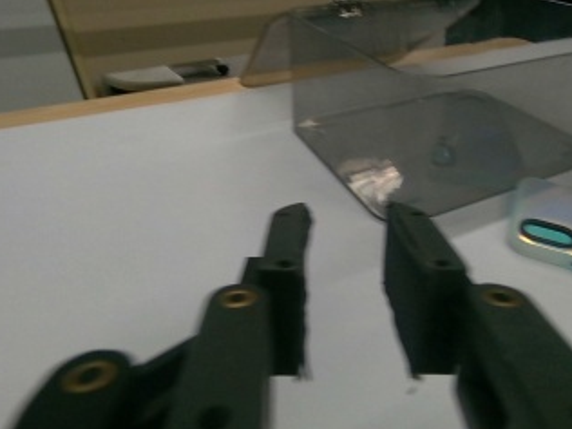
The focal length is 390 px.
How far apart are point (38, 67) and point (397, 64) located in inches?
48.40

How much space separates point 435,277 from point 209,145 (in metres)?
0.29

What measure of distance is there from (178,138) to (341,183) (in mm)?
153

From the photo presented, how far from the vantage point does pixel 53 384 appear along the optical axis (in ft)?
0.19

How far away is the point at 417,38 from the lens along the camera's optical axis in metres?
0.37

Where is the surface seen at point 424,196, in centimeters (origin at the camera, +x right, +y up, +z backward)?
(8.5, 1.1, -23.8)

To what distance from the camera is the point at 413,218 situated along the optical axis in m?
0.10

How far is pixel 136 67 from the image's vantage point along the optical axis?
1359 mm

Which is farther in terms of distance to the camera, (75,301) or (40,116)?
(40,116)

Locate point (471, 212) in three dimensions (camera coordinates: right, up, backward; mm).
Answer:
(125, 1, -258)

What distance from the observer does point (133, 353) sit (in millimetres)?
185

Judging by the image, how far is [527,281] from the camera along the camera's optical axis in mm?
211

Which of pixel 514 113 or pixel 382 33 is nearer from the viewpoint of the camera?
pixel 514 113

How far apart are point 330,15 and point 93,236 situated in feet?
0.80

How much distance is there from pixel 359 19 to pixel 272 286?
0.32m

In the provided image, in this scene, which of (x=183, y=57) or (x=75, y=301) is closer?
(x=75, y=301)

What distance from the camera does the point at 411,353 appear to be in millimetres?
82

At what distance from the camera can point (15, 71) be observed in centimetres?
119.8

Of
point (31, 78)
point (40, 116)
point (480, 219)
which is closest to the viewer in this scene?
point (480, 219)

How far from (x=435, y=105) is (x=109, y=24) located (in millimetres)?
1329

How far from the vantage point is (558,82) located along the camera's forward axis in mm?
223

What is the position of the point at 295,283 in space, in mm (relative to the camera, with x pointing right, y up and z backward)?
(2, -14, -80)

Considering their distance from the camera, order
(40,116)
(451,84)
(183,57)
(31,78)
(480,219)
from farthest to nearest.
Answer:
(183,57) > (31,78) > (40,116) > (480,219) > (451,84)
